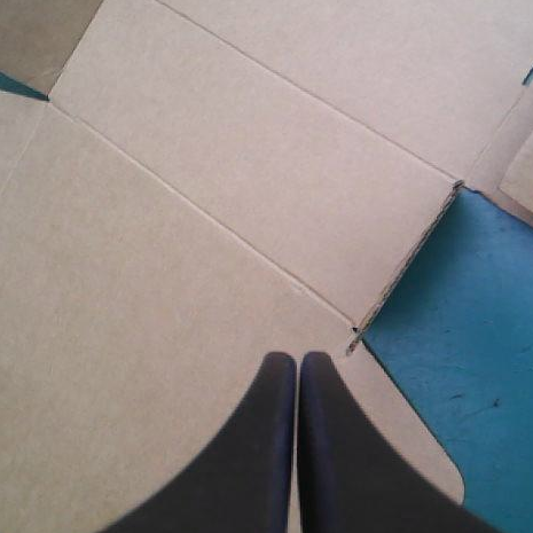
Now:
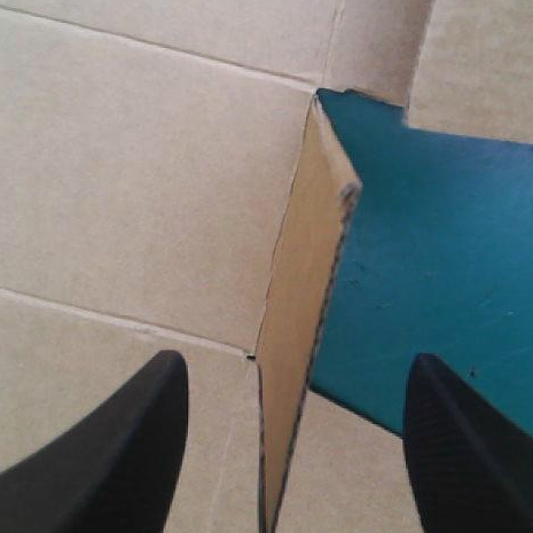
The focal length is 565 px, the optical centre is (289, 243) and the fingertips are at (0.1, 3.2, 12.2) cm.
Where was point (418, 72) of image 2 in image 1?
[514, 165]
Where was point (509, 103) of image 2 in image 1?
out of view
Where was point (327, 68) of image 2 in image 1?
[468, 175]
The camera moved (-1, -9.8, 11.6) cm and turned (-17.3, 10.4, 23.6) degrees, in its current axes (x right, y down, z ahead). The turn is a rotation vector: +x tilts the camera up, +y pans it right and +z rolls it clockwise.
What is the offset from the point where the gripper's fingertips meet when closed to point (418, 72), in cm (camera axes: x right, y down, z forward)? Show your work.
In image 1: (514, 165)
Lens distortion: small
Corrected for the turn = (514, 165) rotated by (17.3, -10.4, -23.6) degrees = (334, -81)
Shift in y = -81 − 72 = -153 px
Pixels from centre = -81 − 243 = -324 px
Depth = (focal length × move down − pixels from centre × move ahead) / shift = (565 × (-9.8) − (-324) × 11.6) / (-153) = (-5537 − (-3758.4)) / (-153) = -1778.6 / (-153) = 11.6 cm
Right of the camera = (x − centre x) × depth / focal length = (418 − 289) × 11.6 / 565 = 2.6 cm
Down from the camera = (y − centre y) × depth / focal length = (72 − 243) × 11.6 / 565 = -3.5 cm
Offset = (right, down, depth) − fingertips = (2.6, -3.5, 11.6) − (0.1, 3.2, 12.2) = (2.5, -6.7, -0.6) cm
Between the fingers? no
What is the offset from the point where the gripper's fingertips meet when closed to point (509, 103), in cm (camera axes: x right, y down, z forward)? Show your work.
In image 1: out of view, so can't triangulate
Depth ≈ 13.4 cm
Right of the camera = (x − centre x) × depth / focal length = (509 − 289) × 13.4 / 565 = 5.2 cm
Down from the camera = (y − centre y) × depth / focal length = (103 − 243) × 13.4 / 565 = -3.3 cm
Offset = (right, down, depth) − fingertips = (5.2, -3.3, 13.4) − (0.1, 3.2, 12.2) = (5.1, -6.5, 1.2) cm
Between the fingers? no
